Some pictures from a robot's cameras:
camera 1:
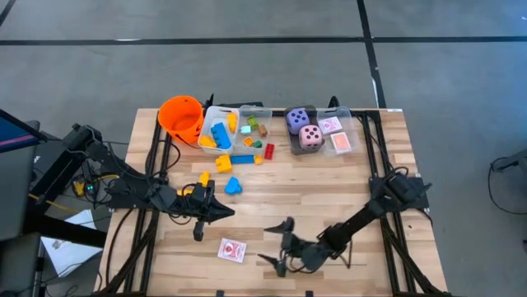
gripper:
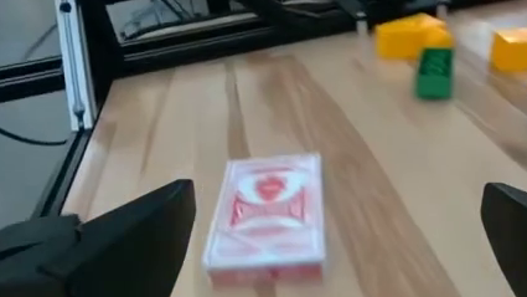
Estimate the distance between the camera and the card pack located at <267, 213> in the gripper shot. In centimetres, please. ~24.4 cm.
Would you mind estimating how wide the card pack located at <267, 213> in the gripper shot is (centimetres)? ~6.7 cm.
